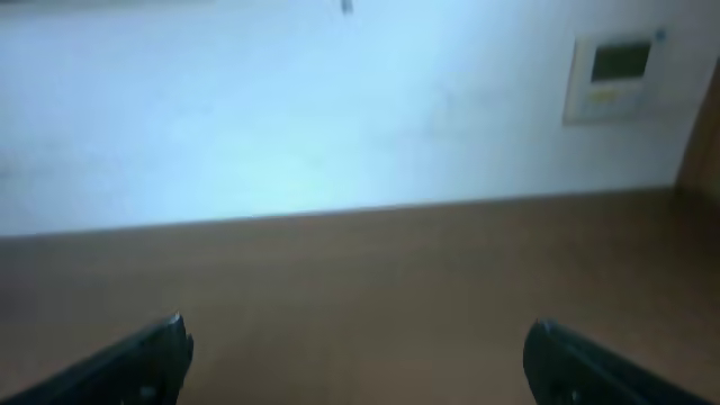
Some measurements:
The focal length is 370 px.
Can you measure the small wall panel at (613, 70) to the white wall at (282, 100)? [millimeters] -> 526 mm
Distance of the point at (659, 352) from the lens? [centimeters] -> 34.3 cm
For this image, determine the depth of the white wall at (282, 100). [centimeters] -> 59.5 cm
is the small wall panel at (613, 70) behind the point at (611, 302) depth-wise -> Yep
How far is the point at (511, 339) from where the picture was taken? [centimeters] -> 37.4 cm
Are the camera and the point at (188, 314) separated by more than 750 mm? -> Nope
